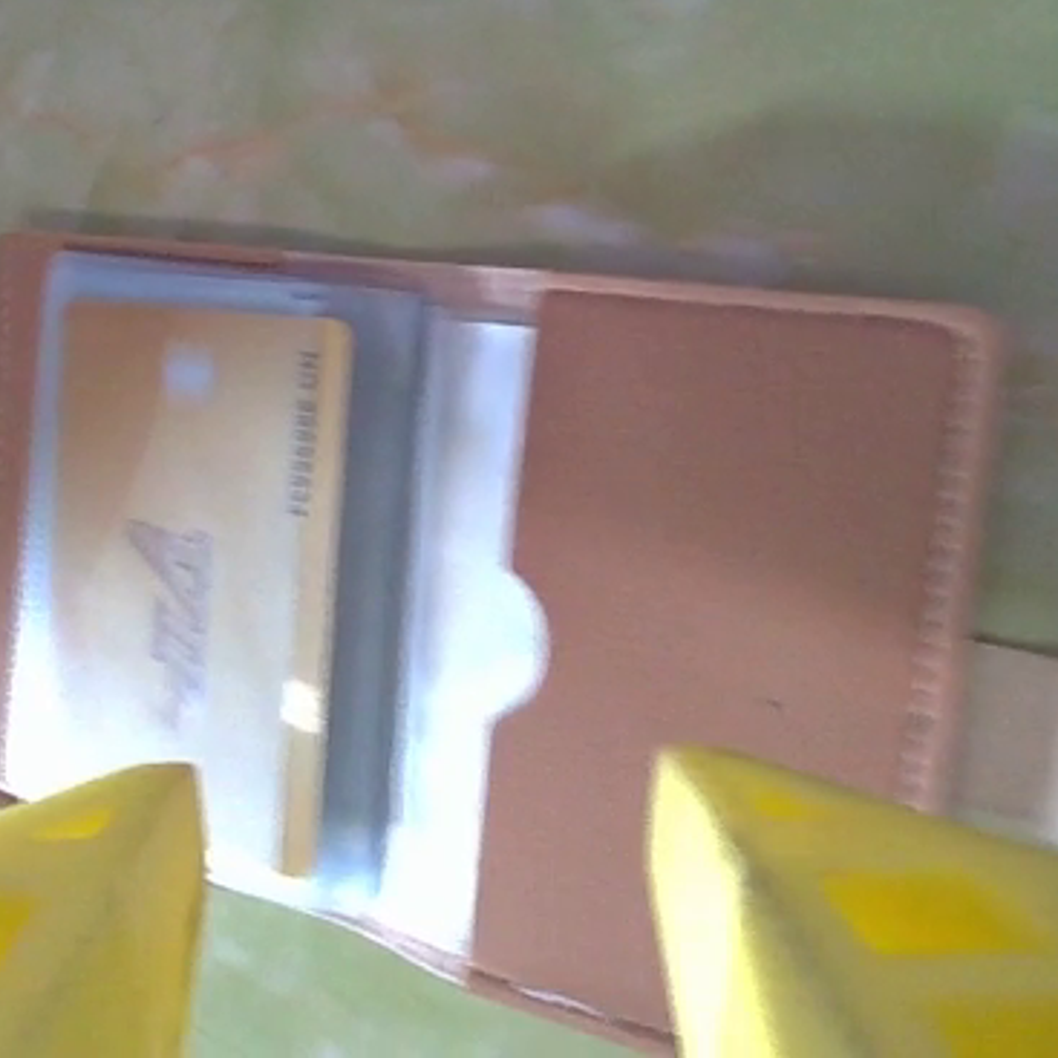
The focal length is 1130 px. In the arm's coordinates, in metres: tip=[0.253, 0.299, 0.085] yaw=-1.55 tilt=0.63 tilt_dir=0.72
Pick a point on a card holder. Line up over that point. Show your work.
Card holder: pixel (681, 508)
Spot straight below the gripper: (642, 639)
Gap right in the picture ≈ 0.006 m
Gap up in the picture ≈ 0.018 m
Picture right, in the arm's axes = (cos(yaw), sin(yaw)) = (cos(-1.55), sin(-1.55)) = (0.021, -1.000)
Picture up, in the arm's axes = (-sin(yaw), cos(yaw)) = (1.000, 0.021)
Move = gap right × picture right + gap up × picture up = 0.006 × (0.021, -1.000) + 0.018 × (1.000, 0.021) = (0.018, -0.006) m
Goal = tip + move = (0.253, 0.299) + (0.018, -0.006) = (0.271, 0.293) m
Distance to move = √(0.018² + (-0.006)²) = 0.019 m
Lined up before moving (within 0.02 m)? 0.019 < 0.02, so yes
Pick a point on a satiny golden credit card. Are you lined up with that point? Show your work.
Satiny golden credit card: pixel (203, 416)
Spot straight below the gripper: (642, 639)
Gap right in the picture ≈ -0.068 m
Gap up in the picture ≈ 0.032 m
Picture right, in the arm's axes = (cos(yaw), sin(yaw)) = (cos(-1.55), sin(-1.55)) = (0.021, -1.000)
Picture up, in the arm's axes = (-sin(yaw), cos(yaw)) = (1.000, 0.021)
Move = gap right × picture right + gap up × picture up = -0.068 × (0.021, -1.000) + 0.032 × (1.000, 0.021) = (0.031, 0.069) m
Goal = tip + move = (0.253, 0.299) + (0.031, 0.069) = (0.284, 0.368) m
Distance to move = √(0.031² + 0.069²) = 0.076 m
Lined up (within 0.02 m)? 0.076 ≥ 0.02, so no
